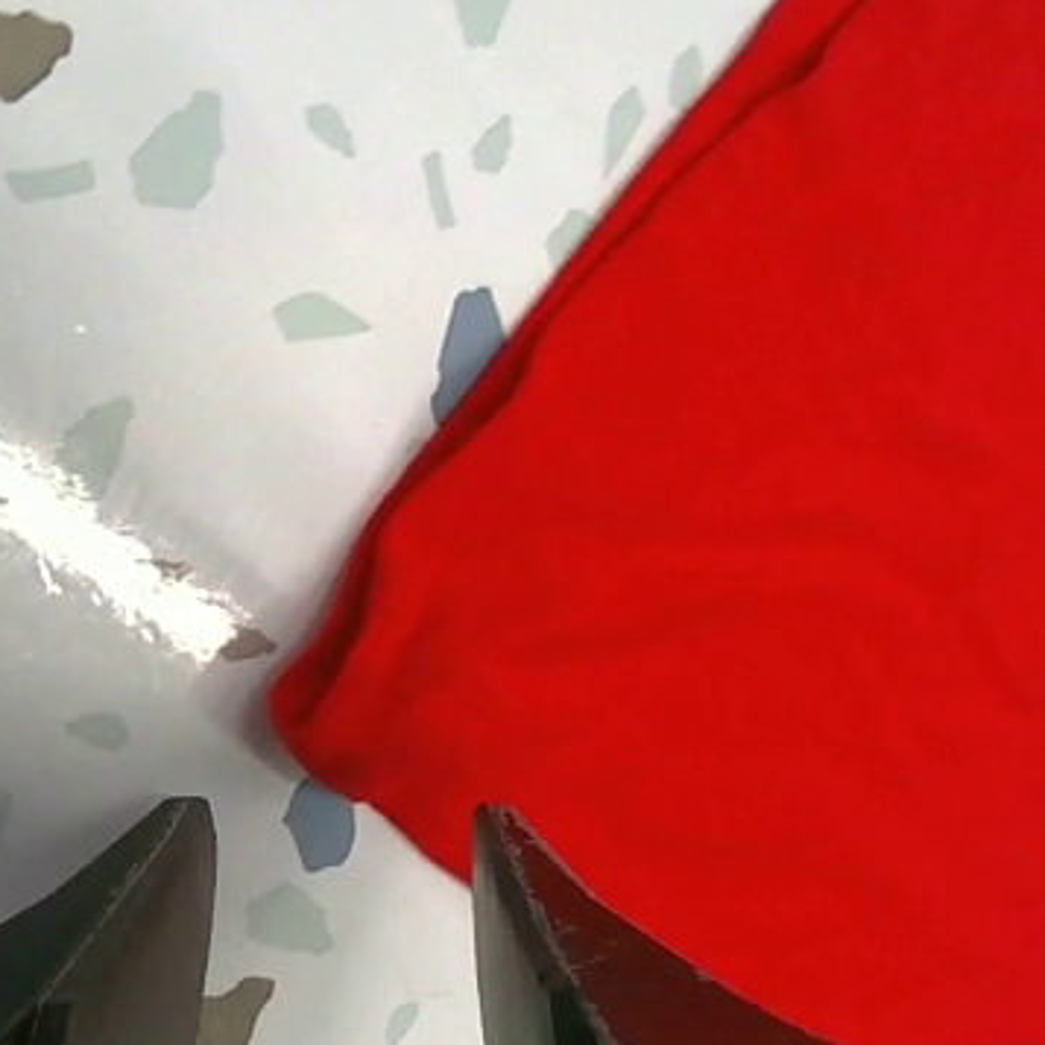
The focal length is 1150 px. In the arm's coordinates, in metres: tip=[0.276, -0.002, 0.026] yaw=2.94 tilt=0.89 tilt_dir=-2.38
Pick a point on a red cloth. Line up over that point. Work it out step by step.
Red cloth: at (856, 563)
Where the gripper would land: (267, 792)
Gap right in the image ≈ 0.132 m
Gap up in the image ≈ 0.027 m
Image right, in the arm's axes = (cos(yaw), sin(yaw)) = (cos(2.94), sin(2.94)) = (-0.980, 0.200)
Image up, in the arm's axes = (-sin(yaw), cos(yaw)) = (-0.200, -0.980)
Move = gap right × image right + gap up × image up = 0.132 × (-0.980, 0.200) + 0.027 × (-0.200, -0.980) = (-0.135, 0.000) m
New position = tip + move = (0.276, -0.002) + (-0.135, 0.000) = (0.141, -0.002) m
Length of the move = √((-0.135)² + 0.000²) = 0.135 m
Lined up to begin with (within 0.02 m)? 0.135 ≥ 0.02, so no
